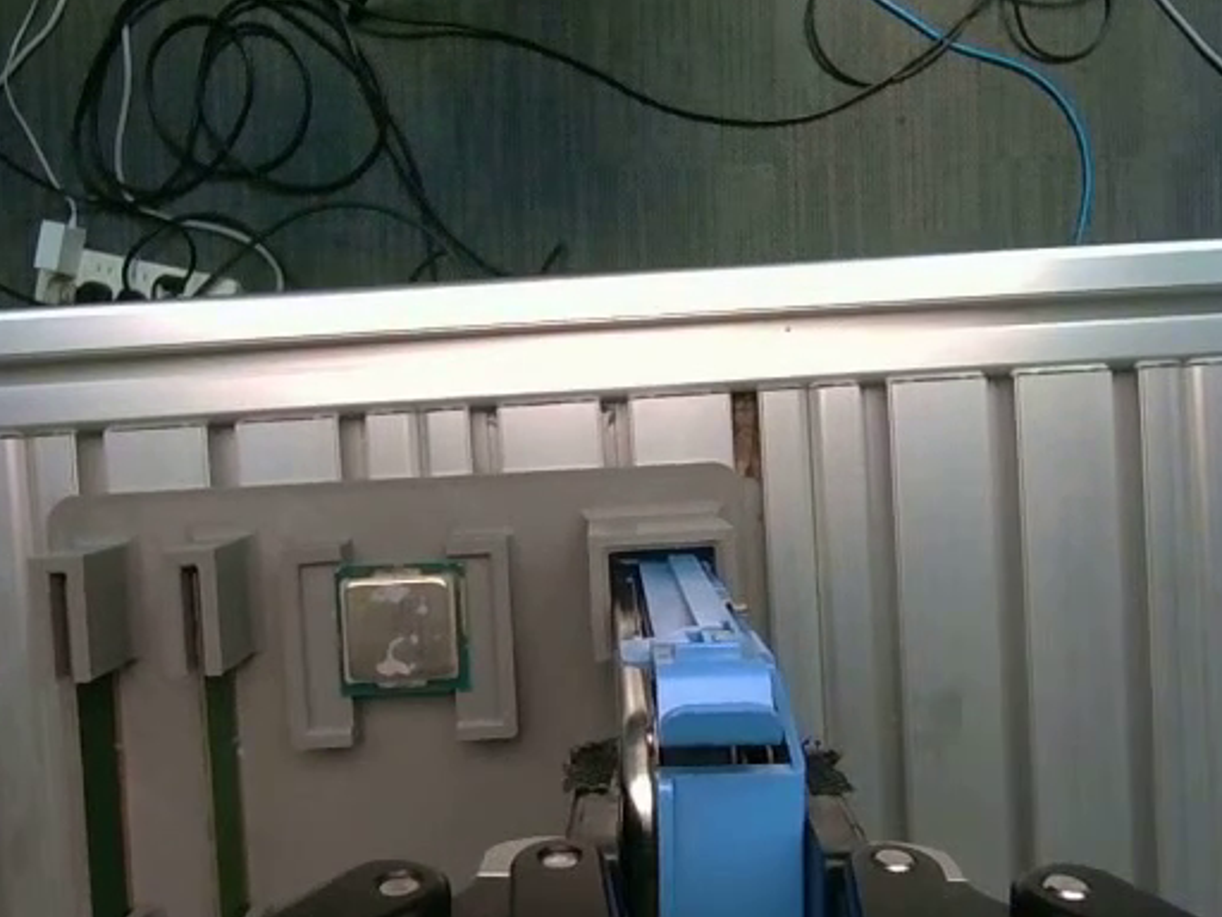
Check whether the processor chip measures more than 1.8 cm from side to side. yes
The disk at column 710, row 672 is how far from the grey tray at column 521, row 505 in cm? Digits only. 14.8
